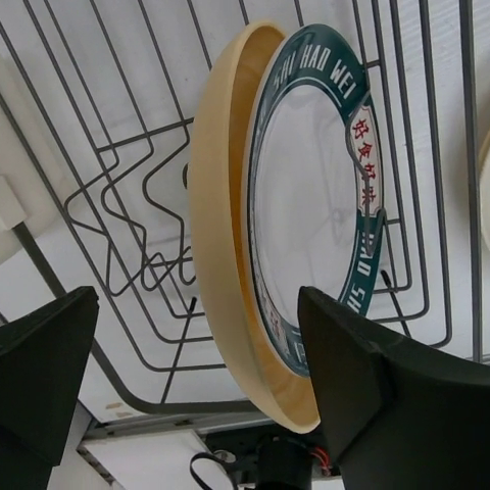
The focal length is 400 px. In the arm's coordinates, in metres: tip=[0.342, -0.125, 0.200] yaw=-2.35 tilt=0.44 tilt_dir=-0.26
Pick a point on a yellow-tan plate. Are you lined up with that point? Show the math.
Yellow-tan plate: pixel (223, 234)
Spot straight below the gripper: (256, 157)
Gap right in the picture ≈ 0.012 m, ignoring height (the point only appears left of the landing spot because of the viewpoint)
Gap up in the picture ≈ 0.030 m, ignoring height (the point only appears below the landing spot because of the viewpoint)
Picture right, in the arm's axes = (cos(yaw), sin(yaw)) = (cos(-2.35), sin(-2.35)) = (-0.703, -0.711)
Picture up, in the arm's axes = (-sin(yaw), cos(yaw)) = (0.711, -0.703)
Move = gap right × picture right + gap up × picture up = 0.012 × (-0.703, -0.711) + 0.030 × (0.711, -0.703) = (0.013, -0.030) m
New position = tip + move = (0.342, -0.125) + (0.013, -0.030) = (0.355, -0.155) m
Distance to move = √(0.013² + (-0.030)²) = 0.033 m
Lined up (within 0.02 m)? 0.033 ≥ 0.02, so no
